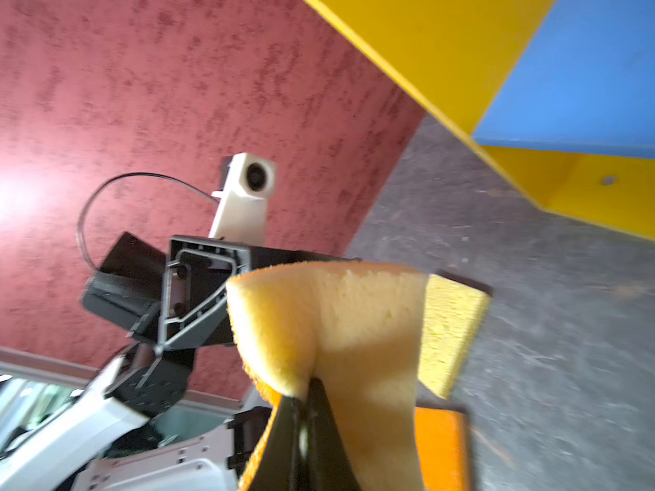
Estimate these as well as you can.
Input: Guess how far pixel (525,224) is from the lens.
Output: 0.336 meters.
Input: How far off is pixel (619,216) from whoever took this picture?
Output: 0.264 meters.
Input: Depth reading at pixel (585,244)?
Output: 0.286 meters.
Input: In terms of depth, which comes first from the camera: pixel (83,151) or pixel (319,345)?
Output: Pixel (319,345).
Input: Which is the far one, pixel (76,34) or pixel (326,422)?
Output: Pixel (76,34).
